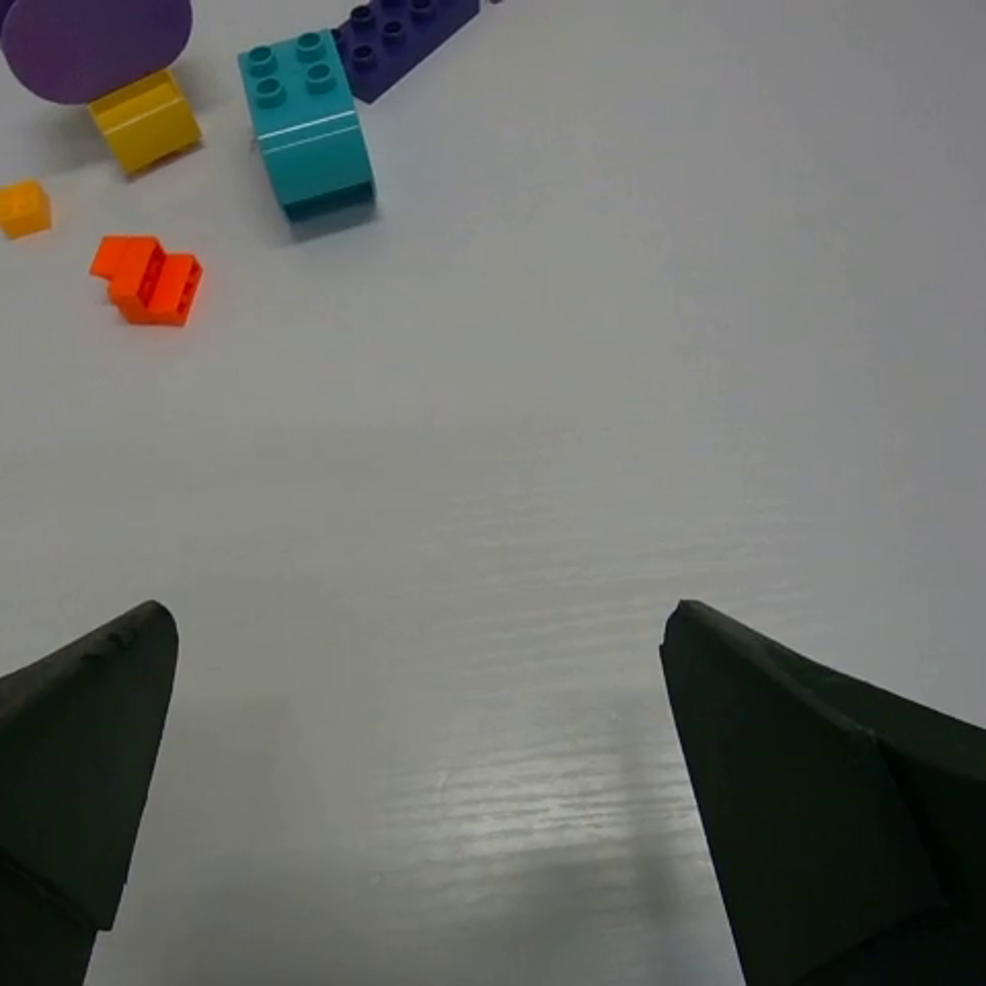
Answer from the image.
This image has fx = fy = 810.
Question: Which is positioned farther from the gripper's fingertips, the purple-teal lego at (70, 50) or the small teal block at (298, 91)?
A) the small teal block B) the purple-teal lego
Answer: B

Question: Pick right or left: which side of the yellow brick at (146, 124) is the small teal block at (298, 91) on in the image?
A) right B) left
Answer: A

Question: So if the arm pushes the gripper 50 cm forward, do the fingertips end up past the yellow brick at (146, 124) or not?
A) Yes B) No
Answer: A

